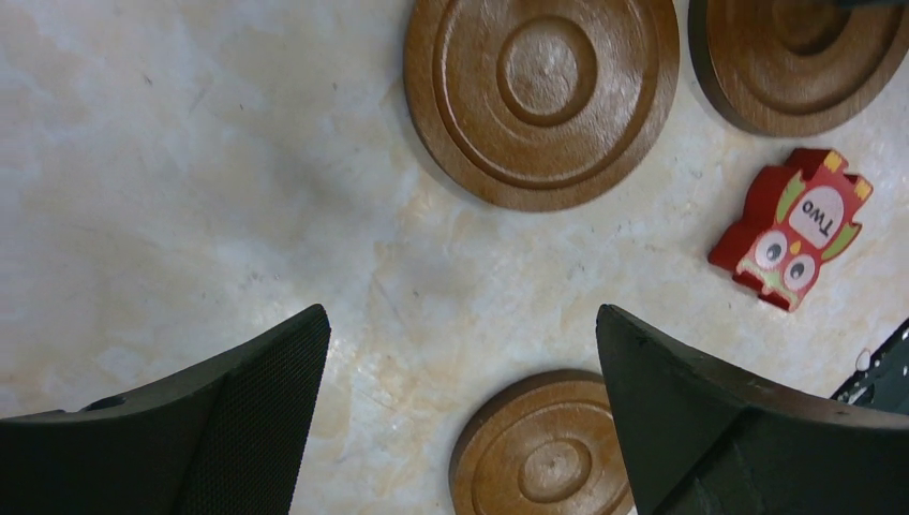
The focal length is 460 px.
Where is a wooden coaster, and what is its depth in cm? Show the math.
Pixel: (540, 77)
Opposite edges: (410, 105), (670, 105)
Apparent size = 670 − 410 = 260 px
True size ≈ 10.6 cm
Distance = focal length × true size ÷ apparent size = 460 × 10.6 ÷ 260 = 18.8 cm
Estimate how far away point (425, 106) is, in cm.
17.1
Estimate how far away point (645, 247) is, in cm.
21.9
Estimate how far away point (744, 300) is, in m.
0.24
